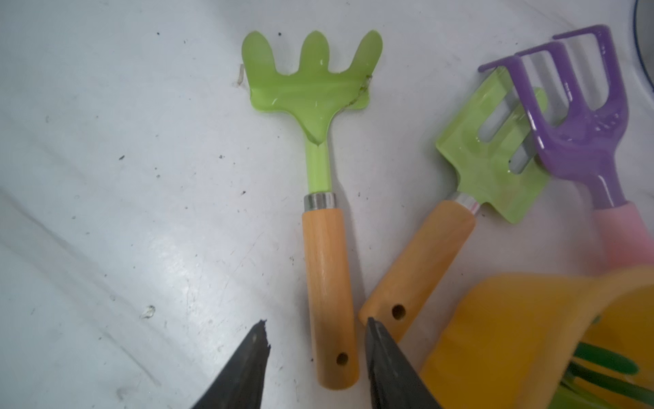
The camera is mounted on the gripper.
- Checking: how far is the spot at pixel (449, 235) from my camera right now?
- about 12.2 cm
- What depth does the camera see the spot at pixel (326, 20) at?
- about 15.2 cm
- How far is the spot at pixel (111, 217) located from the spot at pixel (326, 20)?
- about 17.0 cm
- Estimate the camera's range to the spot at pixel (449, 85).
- about 15.6 cm
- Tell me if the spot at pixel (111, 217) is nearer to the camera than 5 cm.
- no
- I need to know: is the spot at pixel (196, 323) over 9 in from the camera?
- no
